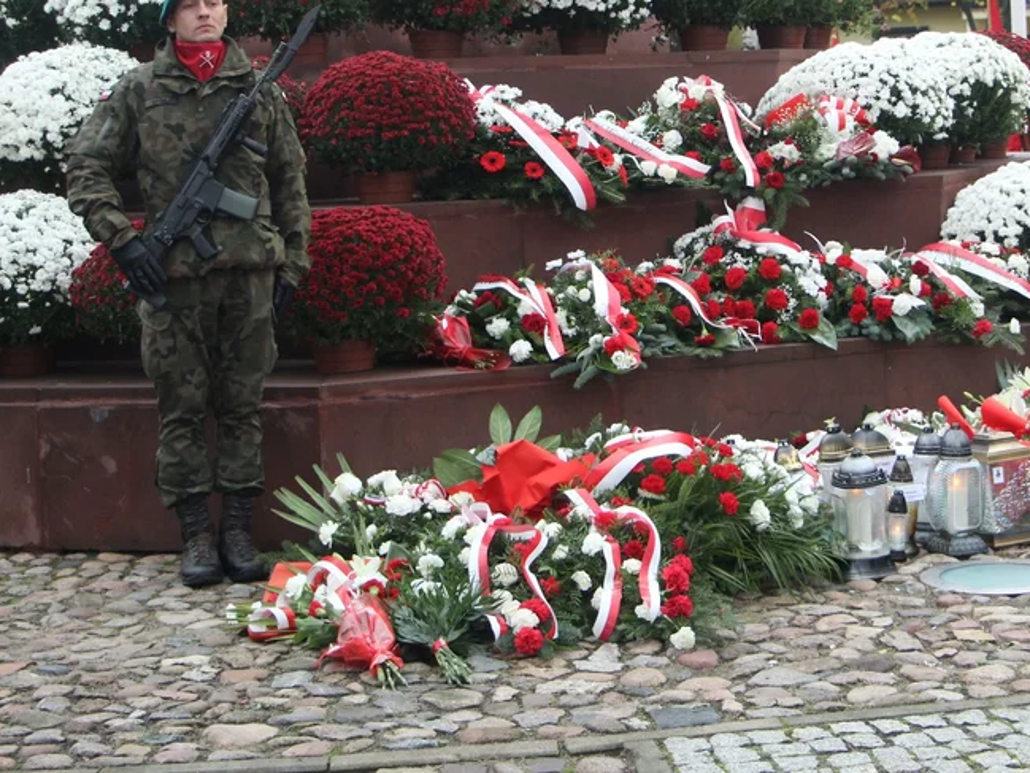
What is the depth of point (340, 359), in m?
6.910
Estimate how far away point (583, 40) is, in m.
9.375
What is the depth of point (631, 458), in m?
6.242
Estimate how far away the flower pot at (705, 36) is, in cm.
990.6
